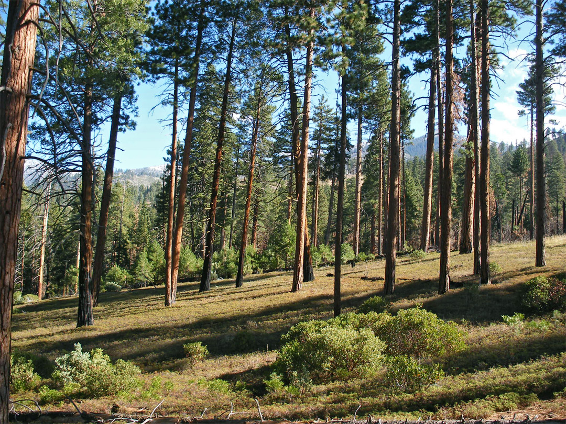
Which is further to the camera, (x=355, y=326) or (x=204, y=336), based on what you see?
(x=204, y=336)

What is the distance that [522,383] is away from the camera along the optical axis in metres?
5.69

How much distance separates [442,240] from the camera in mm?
12500

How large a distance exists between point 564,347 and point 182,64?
17584 mm

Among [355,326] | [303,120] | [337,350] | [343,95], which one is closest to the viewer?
[337,350]

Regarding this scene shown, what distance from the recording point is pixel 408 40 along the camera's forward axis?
19016mm

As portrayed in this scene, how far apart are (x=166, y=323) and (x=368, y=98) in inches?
590

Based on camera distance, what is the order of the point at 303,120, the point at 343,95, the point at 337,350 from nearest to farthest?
1. the point at 337,350
2. the point at 343,95
3. the point at 303,120

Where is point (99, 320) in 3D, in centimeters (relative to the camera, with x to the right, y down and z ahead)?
(-852, 504, 1577)

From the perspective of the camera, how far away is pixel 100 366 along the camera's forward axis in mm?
8031

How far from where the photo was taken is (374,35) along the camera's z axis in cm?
1247

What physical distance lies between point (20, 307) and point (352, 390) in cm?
2843

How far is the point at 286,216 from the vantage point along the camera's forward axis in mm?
41750

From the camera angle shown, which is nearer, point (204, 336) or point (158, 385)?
point (158, 385)

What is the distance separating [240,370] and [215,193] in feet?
38.0

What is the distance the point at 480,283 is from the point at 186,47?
664 inches

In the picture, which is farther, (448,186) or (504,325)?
(448,186)

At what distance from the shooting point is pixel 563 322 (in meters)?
8.60

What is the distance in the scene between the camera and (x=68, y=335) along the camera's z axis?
13.5 meters

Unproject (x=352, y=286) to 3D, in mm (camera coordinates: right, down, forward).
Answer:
(3343, 3570, 16375)

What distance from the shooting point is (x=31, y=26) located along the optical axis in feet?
14.9

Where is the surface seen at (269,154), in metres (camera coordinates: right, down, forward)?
(-0.82, -3.37, 19.98)

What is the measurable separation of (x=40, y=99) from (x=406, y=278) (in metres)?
15.4
